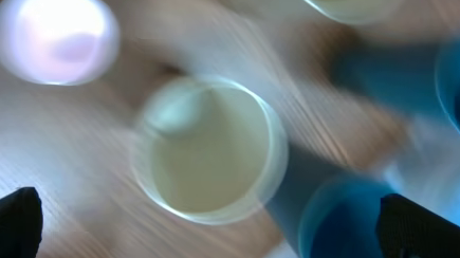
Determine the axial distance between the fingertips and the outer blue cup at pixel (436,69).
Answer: about 6.7 inches
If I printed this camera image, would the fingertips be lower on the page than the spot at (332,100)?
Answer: yes
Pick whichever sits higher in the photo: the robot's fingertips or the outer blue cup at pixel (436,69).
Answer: the outer blue cup at pixel (436,69)
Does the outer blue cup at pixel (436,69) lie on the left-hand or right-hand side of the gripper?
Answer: right
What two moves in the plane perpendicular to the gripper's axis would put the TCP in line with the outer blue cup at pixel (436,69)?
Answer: right by 6.8 inches, then down by 1.3 inches
